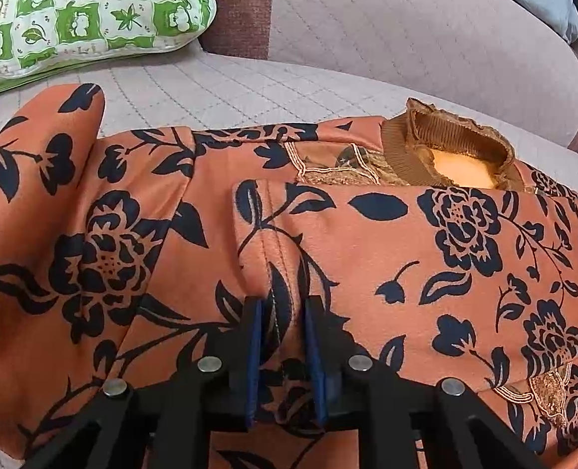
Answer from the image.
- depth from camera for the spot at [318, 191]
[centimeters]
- 14.6 centimeters
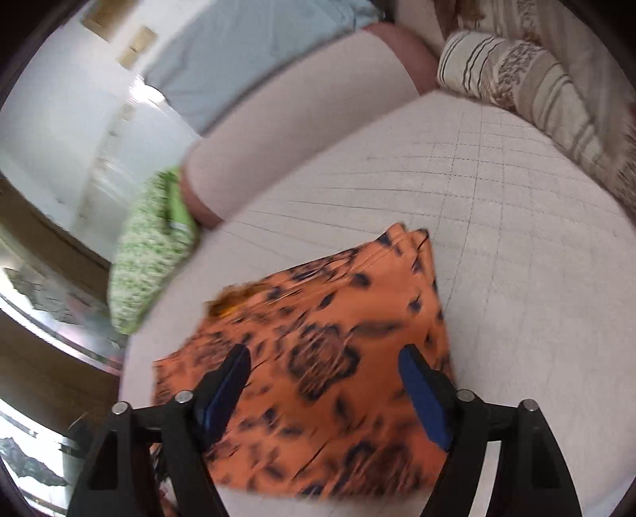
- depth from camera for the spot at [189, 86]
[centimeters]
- 50.2 centimeters
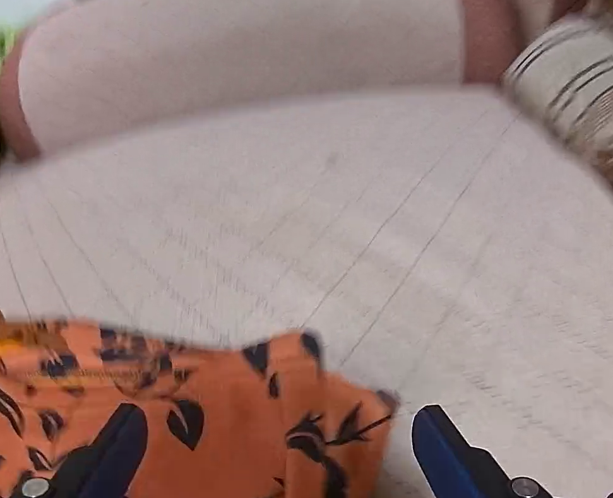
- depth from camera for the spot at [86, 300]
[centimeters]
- 24.5 centimeters
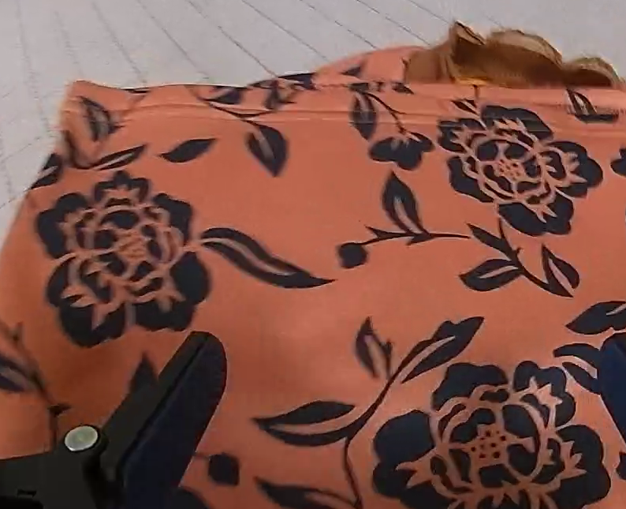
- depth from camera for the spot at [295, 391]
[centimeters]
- 16.3 centimeters
